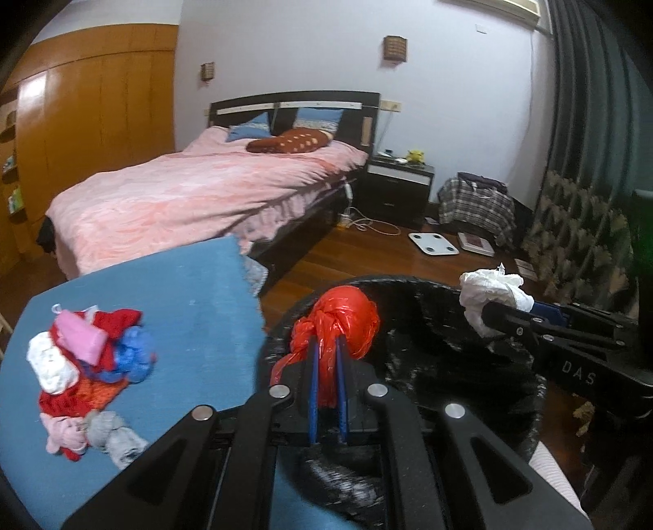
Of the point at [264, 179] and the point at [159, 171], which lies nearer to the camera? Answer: The point at [264, 179].
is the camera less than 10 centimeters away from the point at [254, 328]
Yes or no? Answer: No.
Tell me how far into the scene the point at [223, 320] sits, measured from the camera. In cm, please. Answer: 30.9 centimeters.
